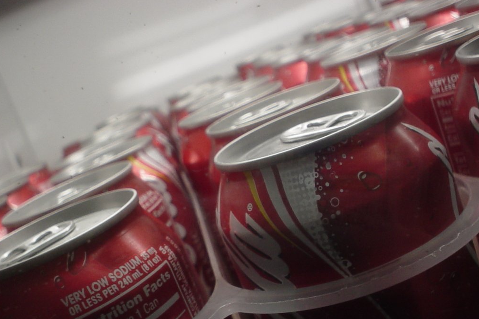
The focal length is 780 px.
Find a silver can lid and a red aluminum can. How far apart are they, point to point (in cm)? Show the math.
Silver can lid: at (309, 128), depth ~ 21.4 cm
Red aluminum can: at (75, 297), depth ~ 20.0 cm
Offset in the image plane ~ 7.7 cm
Depth offset = 21.4 - 20.0 = 1.4 cm
Straight-line distance = sqrt(offset in the image plane**2 + depth offset**2) = sqrt(7.7**2 + 1.4**2) = 7.8 cm
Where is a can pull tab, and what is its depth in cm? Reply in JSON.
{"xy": [321, 126], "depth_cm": 21.0}
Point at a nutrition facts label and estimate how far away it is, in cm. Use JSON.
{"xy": [137, 314], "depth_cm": 20.3}
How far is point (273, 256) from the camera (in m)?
0.201
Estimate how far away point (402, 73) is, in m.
0.251
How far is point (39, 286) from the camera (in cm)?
20.1
